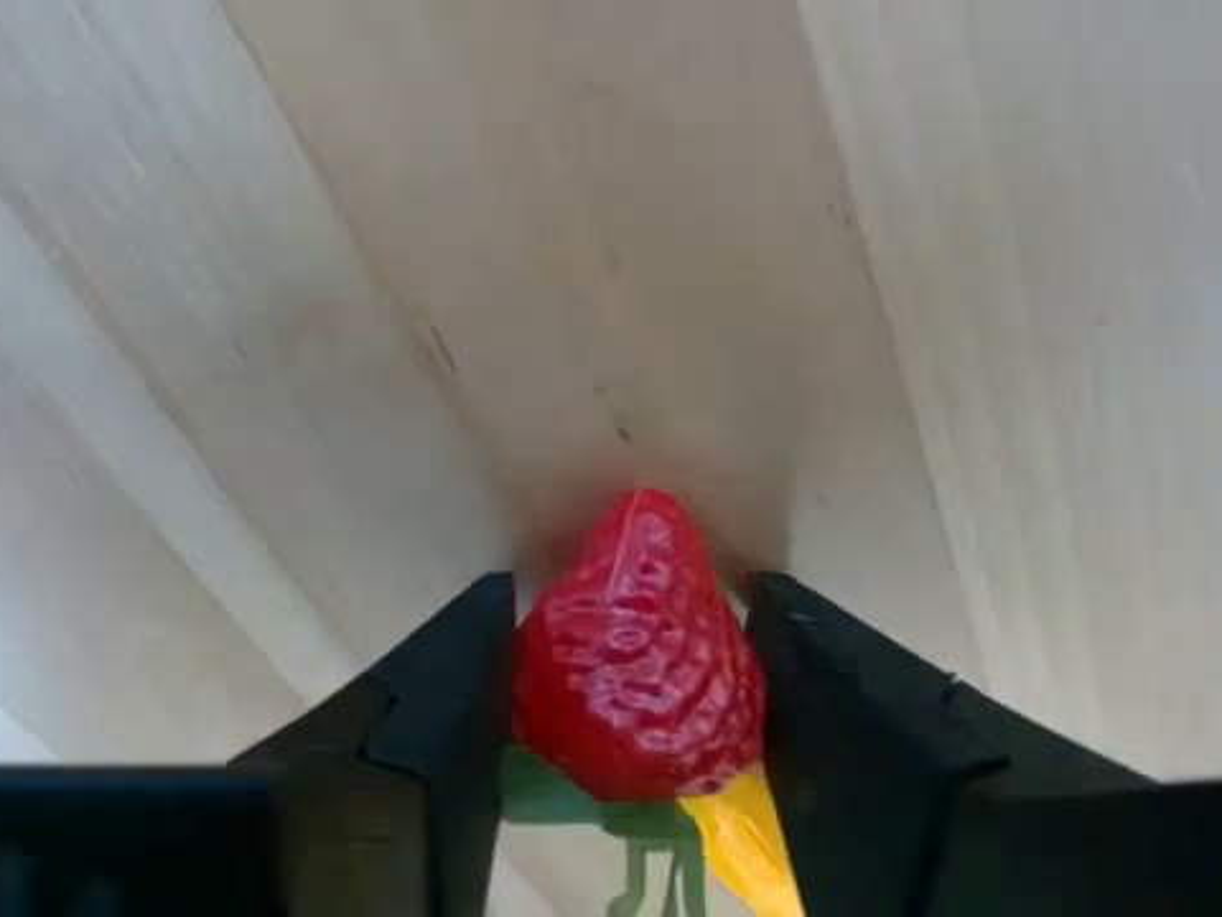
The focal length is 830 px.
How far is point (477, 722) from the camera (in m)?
0.073
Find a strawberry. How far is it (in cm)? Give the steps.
Location: (632, 648)
Edge pixels: (639, 490), (639, 801)
Span in pixels = 801 − 490 = 311 px
Real span ≈ 3.5 cm
Distance = focal length × real span / span in pixels = 830 × 3.5 / 311 = 9.3 cm
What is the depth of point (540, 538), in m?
0.110
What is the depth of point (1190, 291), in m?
0.088
